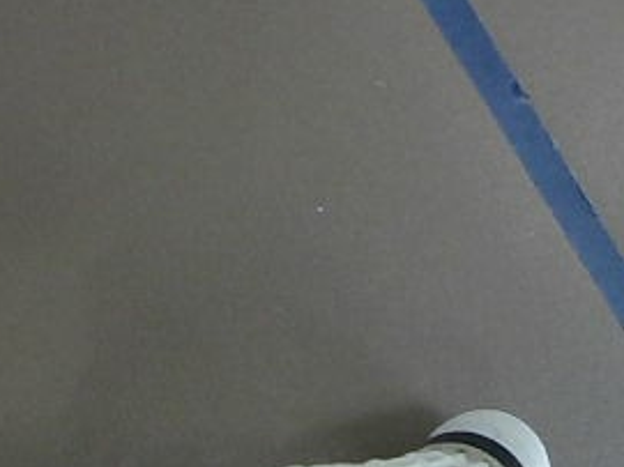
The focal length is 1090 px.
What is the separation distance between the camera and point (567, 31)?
25.0cm

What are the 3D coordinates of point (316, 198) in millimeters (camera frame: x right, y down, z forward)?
(1, -7, 221)

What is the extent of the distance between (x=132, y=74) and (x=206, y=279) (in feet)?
0.137

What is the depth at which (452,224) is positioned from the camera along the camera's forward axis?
0.781ft

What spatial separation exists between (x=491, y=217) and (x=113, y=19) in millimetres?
95

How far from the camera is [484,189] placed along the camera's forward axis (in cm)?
24.2

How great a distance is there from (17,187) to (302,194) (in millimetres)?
54

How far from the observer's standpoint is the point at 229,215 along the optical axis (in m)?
0.214

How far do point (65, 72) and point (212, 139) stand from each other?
30 mm

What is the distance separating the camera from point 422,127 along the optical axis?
0.761ft

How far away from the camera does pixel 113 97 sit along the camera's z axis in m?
0.201

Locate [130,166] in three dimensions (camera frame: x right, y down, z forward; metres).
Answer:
(-0.033, -0.012, 0.204)

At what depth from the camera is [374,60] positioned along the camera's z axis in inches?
8.85

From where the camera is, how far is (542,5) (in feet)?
0.809

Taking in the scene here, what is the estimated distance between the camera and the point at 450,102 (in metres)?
0.235

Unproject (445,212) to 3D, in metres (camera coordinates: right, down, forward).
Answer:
(0.029, -0.004, 0.237)

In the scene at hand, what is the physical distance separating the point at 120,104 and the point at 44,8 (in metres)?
0.021
